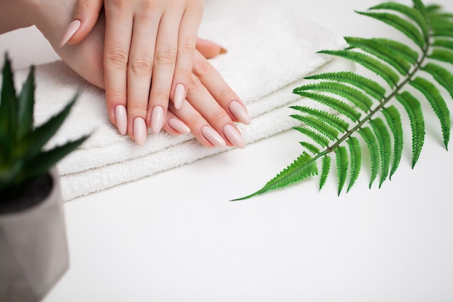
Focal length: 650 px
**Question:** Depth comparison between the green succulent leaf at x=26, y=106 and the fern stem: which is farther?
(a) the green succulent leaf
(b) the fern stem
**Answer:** b

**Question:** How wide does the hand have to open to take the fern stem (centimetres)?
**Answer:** 0.3 centimetres.

